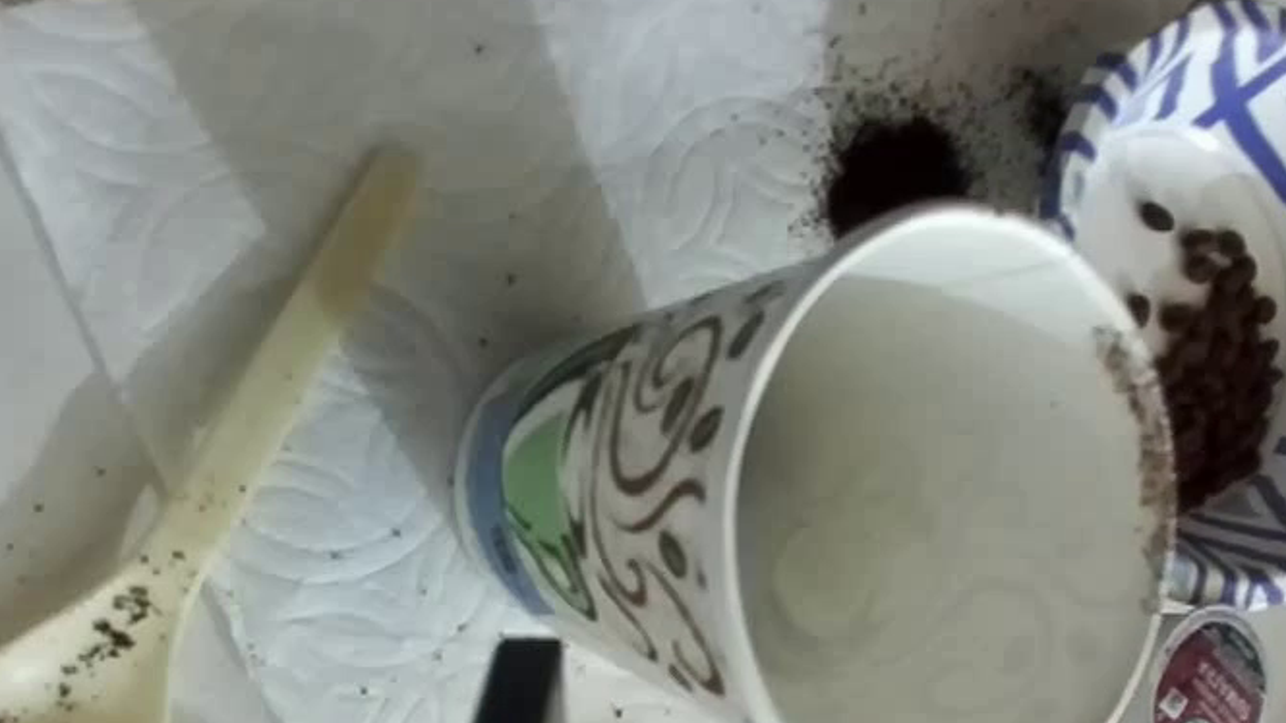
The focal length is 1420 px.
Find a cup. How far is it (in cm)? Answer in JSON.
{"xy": [822, 497], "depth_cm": 26.9}
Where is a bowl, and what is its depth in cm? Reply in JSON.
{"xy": [1227, 130], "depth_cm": 36.5}
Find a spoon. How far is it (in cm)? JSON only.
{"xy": [57, 700], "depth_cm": 24.1}
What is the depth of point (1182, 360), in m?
0.37
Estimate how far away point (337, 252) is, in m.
0.26
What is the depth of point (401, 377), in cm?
26.8
